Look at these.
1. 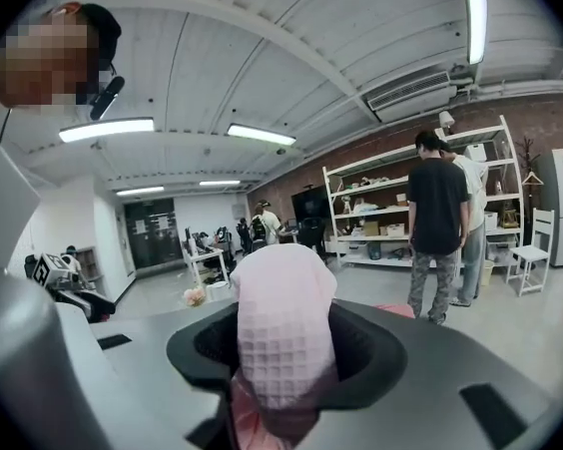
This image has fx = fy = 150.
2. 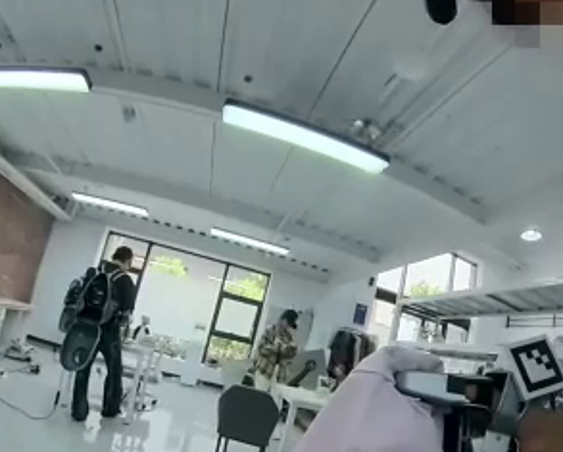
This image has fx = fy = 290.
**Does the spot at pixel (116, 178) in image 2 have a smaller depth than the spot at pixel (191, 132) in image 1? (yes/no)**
no

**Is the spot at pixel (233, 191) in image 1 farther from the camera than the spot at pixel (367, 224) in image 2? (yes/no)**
yes

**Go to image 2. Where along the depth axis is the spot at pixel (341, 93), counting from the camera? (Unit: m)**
2.27 m

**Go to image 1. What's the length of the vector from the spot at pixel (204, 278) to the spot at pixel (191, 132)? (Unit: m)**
3.16 m

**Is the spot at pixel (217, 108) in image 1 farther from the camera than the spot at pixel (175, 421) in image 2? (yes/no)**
no

